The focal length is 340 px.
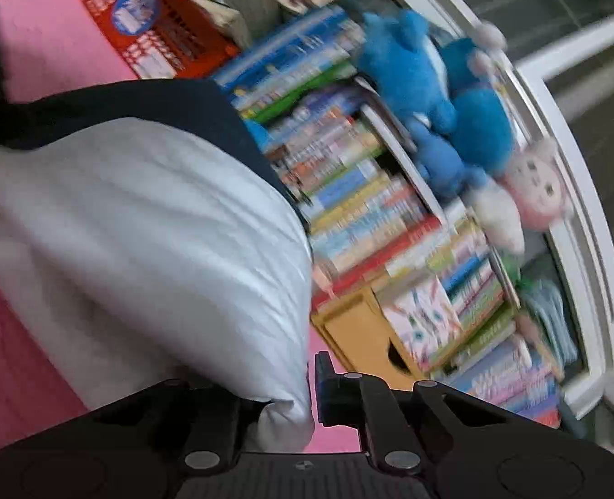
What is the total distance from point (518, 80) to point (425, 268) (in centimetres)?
45.9

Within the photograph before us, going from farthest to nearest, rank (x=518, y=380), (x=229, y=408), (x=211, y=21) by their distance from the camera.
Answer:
1. (x=518, y=380)
2. (x=211, y=21)
3. (x=229, y=408)

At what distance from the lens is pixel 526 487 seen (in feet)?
0.125

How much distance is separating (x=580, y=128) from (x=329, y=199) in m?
0.620

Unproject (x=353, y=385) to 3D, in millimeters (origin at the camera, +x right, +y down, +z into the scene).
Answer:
(13, 38, 91)

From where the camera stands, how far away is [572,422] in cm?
51.1

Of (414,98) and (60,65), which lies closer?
(60,65)

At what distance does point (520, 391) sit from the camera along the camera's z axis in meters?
0.522

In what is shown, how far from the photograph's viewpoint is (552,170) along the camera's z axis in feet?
1.694

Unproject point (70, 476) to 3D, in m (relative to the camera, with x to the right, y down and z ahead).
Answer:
(-0.041, 0.038, 0.039)

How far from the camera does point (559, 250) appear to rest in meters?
0.621

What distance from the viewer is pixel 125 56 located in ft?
1.290

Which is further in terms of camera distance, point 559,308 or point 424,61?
point 559,308

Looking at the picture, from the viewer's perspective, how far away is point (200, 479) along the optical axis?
4.7 cm

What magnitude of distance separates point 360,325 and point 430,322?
109 mm

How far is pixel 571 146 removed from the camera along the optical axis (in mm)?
544

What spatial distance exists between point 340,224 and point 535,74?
542 millimetres

